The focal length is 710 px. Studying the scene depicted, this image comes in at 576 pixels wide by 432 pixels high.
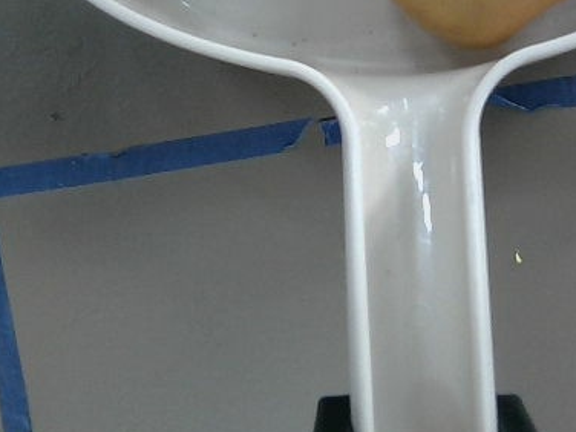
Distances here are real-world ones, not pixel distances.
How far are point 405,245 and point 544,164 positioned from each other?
0.10 m

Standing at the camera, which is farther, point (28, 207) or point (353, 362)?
point (28, 207)

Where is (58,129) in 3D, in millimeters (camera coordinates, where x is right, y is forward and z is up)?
(-76, 246, 29)

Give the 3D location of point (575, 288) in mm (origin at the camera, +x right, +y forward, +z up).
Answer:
(95, 229, -24)

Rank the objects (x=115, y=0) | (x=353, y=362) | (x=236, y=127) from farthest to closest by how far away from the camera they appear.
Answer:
(x=236, y=127) → (x=115, y=0) → (x=353, y=362)

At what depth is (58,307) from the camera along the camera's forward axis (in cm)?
25.2

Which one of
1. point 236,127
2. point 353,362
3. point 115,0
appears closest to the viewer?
point 353,362

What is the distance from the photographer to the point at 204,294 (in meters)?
0.24

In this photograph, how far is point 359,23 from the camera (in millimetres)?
212

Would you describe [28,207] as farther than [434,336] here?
Yes

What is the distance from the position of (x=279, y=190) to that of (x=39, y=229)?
0.08 m

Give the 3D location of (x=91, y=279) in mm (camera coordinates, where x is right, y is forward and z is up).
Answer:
(-66, 249, -21)

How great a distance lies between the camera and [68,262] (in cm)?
25.0

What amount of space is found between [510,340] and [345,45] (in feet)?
0.37

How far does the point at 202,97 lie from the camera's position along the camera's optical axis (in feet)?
0.78

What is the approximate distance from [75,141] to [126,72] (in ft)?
0.09

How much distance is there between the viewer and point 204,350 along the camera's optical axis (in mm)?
247

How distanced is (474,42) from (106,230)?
0.14 m

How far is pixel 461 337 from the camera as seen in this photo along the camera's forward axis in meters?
0.14

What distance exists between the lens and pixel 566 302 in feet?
0.76

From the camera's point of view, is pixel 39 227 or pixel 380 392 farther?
pixel 39 227

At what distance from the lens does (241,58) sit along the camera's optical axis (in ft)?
0.53

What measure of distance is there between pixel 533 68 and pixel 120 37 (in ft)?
0.45
